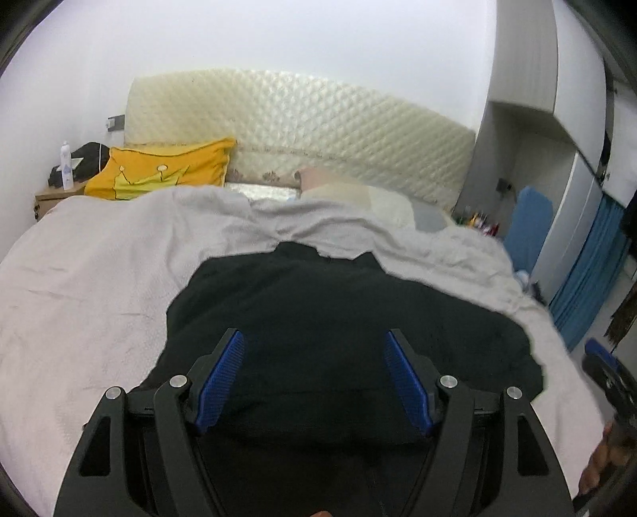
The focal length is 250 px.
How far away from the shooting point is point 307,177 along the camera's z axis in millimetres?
918

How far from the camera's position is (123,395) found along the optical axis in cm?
6.1

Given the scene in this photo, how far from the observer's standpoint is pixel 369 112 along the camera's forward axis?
0.90m

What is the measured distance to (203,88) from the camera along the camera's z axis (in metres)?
0.77

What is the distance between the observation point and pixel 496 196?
1180 mm

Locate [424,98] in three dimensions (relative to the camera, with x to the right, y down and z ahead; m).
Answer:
(0.547, -0.852, 0.922)

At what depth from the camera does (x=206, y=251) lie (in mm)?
462

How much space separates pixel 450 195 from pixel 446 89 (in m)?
0.60

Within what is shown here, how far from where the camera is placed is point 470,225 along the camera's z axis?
1.14m

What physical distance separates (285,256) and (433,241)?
488mm

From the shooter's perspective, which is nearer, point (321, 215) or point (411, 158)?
point (321, 215)

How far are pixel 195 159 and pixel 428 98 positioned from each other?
1123mm

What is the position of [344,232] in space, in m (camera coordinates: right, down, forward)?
(0.075, -0.093, 0.620)

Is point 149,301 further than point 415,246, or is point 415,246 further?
point 415,246

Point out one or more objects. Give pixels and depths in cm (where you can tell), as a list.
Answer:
- grey bed [88, 286]
- yellow pillow [163, 171]: 75.6 cm

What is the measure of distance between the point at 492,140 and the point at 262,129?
1.23 meters

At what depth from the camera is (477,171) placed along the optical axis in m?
1.09

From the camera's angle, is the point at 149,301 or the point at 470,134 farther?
the point at 470,134
